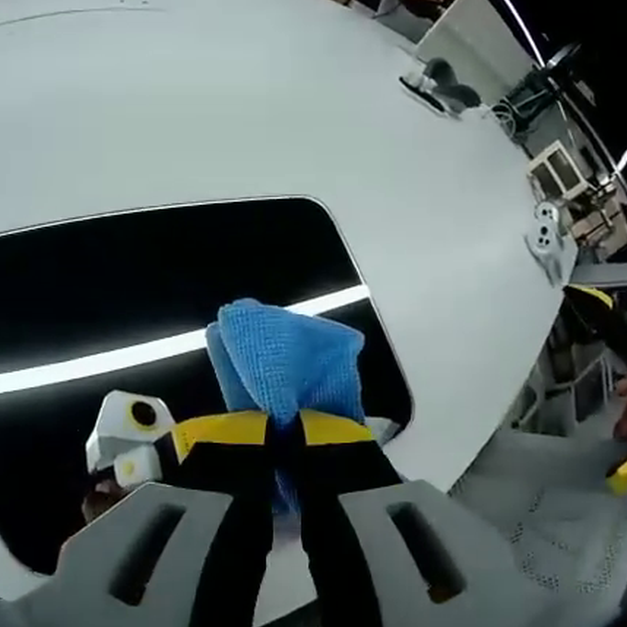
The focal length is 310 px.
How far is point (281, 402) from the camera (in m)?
0.112
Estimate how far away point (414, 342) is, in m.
0.196
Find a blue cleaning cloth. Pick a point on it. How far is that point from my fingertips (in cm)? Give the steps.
Where the fingertips would meet: pixel (272, 404), depth ≈ 12.4 cm
Blue cleaning cloth: pixel (281, 360), depth ≈ 12.0 cm
Ahead = object depth − fingertip depth = 12.0 − 12.4 = -0.4 cm
Right of the fingertips ≈ 0.4 cm
Down from the fingertips ≈ -2.1 cm
Total distance = √(ahead² + right² + down²) = √((-0.4)² + 0.4² + (-2.1)²) = 2.2 cm
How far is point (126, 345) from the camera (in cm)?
12.3
